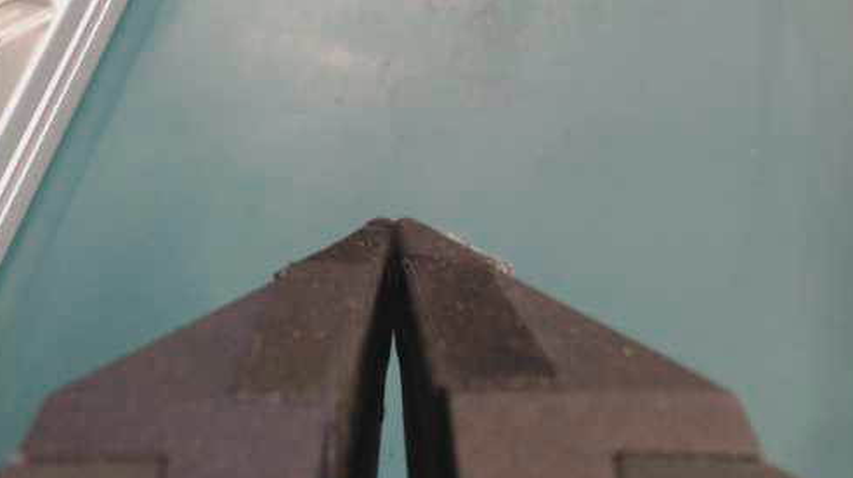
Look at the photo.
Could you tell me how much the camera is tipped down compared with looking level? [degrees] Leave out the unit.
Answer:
61
